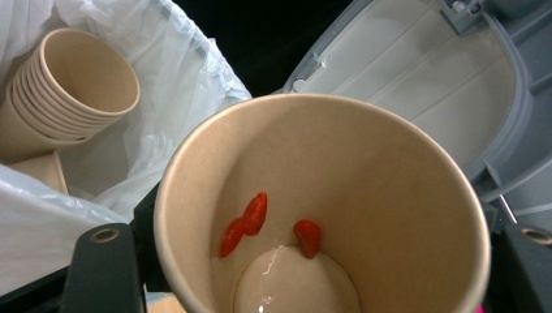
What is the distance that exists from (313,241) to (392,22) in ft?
0.521

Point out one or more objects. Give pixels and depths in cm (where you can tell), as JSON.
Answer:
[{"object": "paper cup", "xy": [326, 210], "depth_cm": 12.6}, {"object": "stacked cups", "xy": [70, 91]}]

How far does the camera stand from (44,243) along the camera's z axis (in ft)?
0.377

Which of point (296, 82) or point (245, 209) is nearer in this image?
point (245, 209)

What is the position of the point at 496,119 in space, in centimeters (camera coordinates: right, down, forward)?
(9.3, -1.6, 11.8)

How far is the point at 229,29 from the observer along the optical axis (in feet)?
5.025

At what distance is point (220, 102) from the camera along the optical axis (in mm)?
263

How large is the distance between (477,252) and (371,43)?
18.1cm

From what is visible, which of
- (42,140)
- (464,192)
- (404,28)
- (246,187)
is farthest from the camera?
(42,140)

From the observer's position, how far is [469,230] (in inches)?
2.57

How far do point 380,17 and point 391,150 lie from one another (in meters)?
0.160

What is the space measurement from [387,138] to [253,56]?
1.571 m

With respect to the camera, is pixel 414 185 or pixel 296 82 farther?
pixel 296 82

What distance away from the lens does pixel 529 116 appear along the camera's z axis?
10.5 centimetres

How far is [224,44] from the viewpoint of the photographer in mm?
1587

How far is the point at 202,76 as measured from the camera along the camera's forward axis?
0.255 meters

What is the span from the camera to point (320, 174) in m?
0.113

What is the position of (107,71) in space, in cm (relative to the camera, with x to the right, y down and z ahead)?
(-15.4, -7.8, 25.7)
